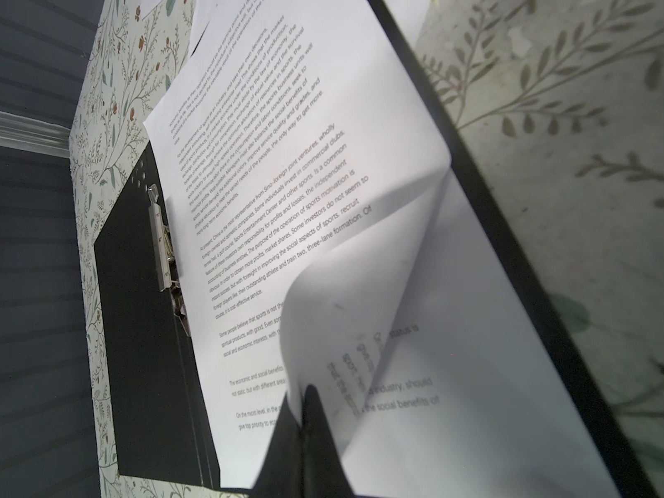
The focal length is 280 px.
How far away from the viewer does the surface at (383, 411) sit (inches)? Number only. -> 4.9
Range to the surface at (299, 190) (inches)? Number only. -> 6.0
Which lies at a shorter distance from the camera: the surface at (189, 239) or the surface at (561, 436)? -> surface at (561, 436)
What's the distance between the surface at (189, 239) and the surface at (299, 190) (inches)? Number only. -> 4.8
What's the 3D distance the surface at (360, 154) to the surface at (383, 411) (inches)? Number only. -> 4.2
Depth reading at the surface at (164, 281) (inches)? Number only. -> 8.1
